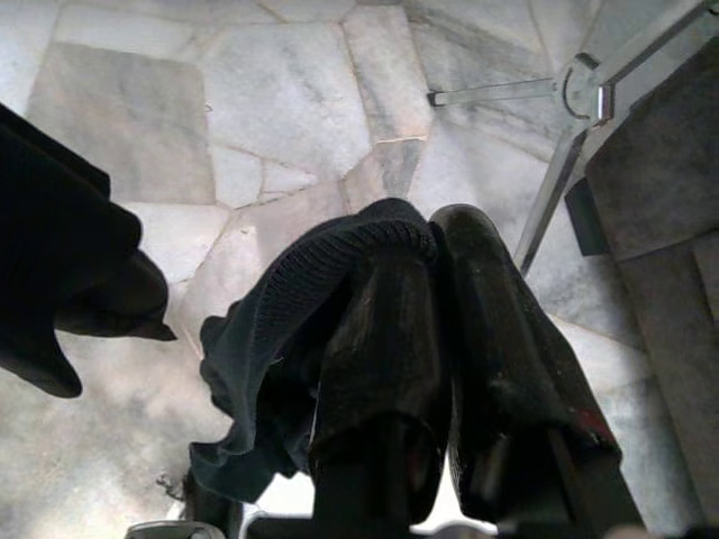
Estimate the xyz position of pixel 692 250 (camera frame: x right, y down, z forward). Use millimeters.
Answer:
(436, -17, 598)

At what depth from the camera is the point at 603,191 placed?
2.457 feet

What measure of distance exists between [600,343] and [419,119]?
1.706ft

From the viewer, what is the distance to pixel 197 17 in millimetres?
818

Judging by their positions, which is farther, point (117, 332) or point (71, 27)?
point (71, 27)

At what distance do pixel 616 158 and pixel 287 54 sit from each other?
0.590 meters

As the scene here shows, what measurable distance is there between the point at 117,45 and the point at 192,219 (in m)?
0.345

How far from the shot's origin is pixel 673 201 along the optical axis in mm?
619

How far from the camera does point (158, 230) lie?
0.695m

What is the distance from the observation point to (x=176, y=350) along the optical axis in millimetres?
652

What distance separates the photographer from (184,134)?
29.42 inches

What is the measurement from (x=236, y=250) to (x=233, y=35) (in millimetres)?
411

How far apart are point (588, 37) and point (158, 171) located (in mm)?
944

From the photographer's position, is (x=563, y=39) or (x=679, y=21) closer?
(x=679, y=21)

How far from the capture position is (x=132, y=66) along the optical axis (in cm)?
76.5

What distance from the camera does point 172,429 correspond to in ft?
2.044

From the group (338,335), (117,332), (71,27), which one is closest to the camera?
(338,335)

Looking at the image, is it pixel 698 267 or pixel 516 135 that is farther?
pixel 516 135

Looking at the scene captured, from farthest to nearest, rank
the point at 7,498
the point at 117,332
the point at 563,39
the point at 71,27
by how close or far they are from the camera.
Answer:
the point at 563,39, the point at 71,27, the point at 7,498, the point at 117,332

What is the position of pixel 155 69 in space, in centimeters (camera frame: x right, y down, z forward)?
(-35.1, -33.3, 77.1)

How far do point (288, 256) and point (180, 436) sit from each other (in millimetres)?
632

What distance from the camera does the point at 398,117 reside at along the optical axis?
84.0 cm

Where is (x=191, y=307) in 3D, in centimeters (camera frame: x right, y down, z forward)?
(-25.2, 6.4, 67.4)
